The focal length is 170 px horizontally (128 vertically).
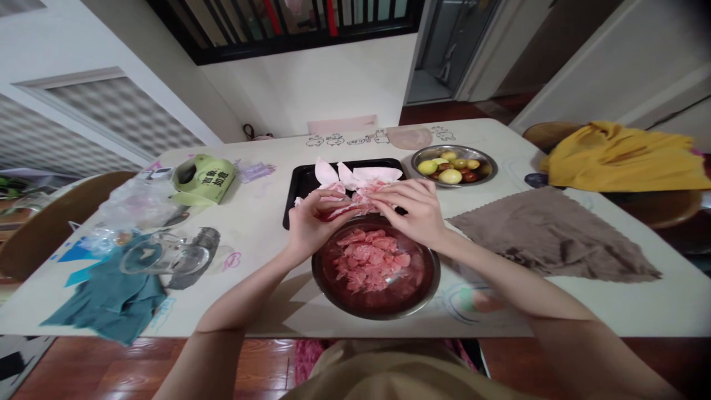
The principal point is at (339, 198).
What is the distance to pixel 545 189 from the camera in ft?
1.440

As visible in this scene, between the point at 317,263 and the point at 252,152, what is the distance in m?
0.648

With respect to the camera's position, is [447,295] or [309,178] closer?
[447,295]

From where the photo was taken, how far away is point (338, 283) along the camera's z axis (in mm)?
325

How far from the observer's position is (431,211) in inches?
8.68

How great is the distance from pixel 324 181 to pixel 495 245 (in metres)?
0.443

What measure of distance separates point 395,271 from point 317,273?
0.155m

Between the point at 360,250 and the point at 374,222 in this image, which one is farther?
the point at 374,222

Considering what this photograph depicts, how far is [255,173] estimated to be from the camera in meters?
0.583

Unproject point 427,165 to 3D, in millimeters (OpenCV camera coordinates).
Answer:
(232, -117, 461)

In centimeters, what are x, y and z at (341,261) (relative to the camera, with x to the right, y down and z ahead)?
(0.2, 17.0, 35.6)

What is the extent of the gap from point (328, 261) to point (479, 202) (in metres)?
0.417

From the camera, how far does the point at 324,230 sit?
0.245 metres

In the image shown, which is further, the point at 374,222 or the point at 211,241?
the point at 211,241

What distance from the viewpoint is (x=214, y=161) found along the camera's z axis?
56.0 cm

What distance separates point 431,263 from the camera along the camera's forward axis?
0.980ft

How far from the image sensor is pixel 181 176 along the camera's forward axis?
21.52 inches

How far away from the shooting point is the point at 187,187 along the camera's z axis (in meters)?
0.498

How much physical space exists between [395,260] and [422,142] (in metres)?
0.531

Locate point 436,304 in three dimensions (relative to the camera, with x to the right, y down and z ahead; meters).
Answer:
(0.173, 0.251, 0.313)

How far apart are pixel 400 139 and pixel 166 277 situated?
33.67 inches
